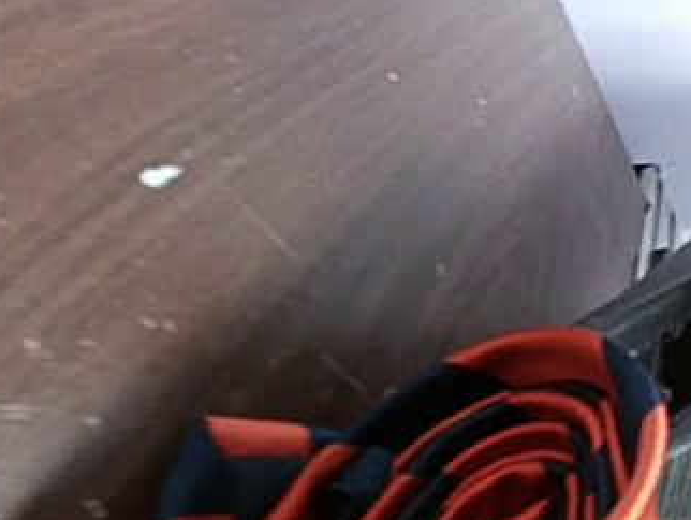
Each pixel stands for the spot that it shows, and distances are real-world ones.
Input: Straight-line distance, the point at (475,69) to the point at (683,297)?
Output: Around 14.0 centimetres
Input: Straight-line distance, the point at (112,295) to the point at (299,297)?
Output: Around 4.6 centimetres
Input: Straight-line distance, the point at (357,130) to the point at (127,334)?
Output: Around 9.2 centimetres
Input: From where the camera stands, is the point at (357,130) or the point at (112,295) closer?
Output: The point at (112,295)
